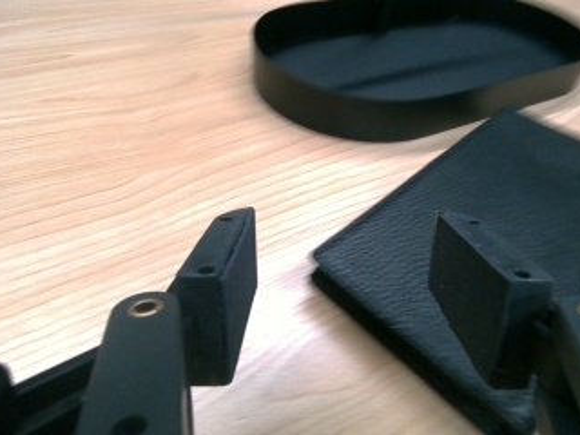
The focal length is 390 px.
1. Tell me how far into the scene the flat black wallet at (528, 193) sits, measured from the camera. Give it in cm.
19.2 centimeters
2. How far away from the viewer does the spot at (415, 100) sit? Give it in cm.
22.0 centimeters
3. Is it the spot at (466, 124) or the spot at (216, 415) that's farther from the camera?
the spot at (466, 124)
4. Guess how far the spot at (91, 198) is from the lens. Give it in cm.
19.4 centimeters
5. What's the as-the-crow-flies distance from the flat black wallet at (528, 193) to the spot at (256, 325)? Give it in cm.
14.8 centimeters
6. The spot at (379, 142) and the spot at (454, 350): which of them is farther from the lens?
the spot at (379, 142)
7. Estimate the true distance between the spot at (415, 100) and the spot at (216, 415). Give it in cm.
18.6 centimeters
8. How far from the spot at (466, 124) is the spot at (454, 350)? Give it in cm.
17.4 centimeters
